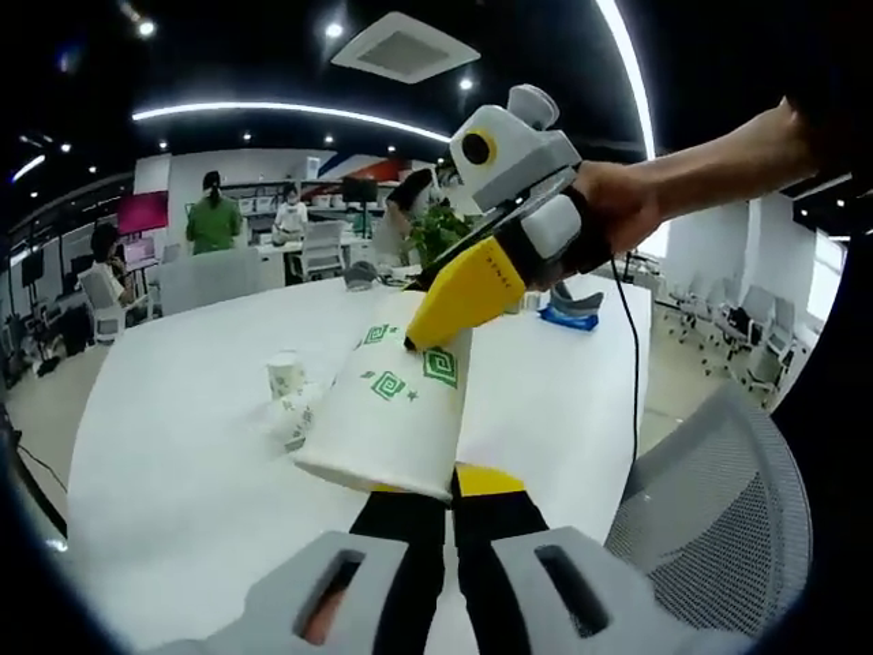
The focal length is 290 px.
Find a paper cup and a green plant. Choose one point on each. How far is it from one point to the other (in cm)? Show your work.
Paper cup: pixel (287, 375), depth ≈ 33.6 cm
Green plant: pixel (441, 228), depth ≈ 77.2 cm
Difference across the image ≈ 39.3 cm
Depth difference = 77.2 - 33.6 = 43.6 cm
Straight-line distance = √(difference across the image² + depth difference²) = √(39.3² + 43.6²) = 58.7 cm
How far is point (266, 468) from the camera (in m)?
0.26
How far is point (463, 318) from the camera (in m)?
0.10
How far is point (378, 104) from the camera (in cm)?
317.8
